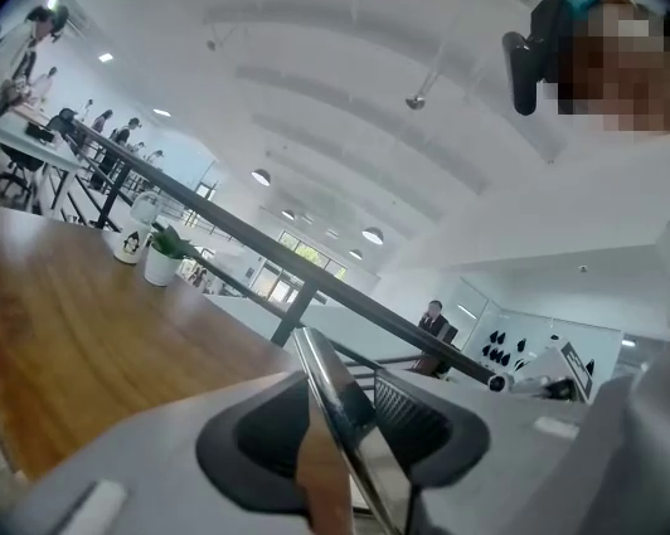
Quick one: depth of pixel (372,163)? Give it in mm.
Around 3599 mm.

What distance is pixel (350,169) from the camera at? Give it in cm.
Around 402.6 cm.

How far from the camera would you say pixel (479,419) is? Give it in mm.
Around 37 mm.

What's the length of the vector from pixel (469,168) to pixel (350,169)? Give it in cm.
Around 243.1 cm.

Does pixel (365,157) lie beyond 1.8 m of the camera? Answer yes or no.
Yes.

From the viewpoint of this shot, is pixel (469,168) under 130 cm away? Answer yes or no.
No.

